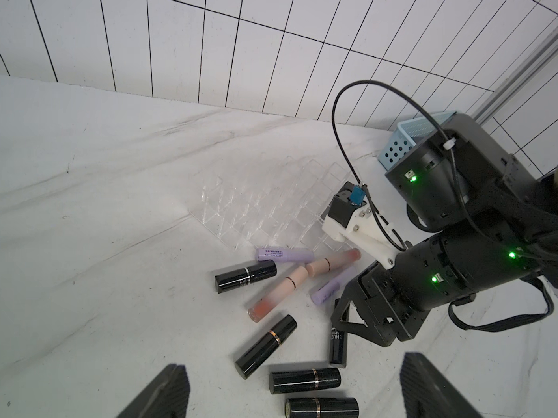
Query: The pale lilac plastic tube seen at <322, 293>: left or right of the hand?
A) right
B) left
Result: A
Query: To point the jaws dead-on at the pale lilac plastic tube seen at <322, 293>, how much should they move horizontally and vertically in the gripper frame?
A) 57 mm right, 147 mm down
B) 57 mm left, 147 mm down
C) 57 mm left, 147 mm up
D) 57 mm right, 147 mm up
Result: A
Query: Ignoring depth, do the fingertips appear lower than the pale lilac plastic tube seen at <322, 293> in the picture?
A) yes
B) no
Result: A
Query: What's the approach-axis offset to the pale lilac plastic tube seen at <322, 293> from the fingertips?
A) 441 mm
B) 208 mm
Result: B
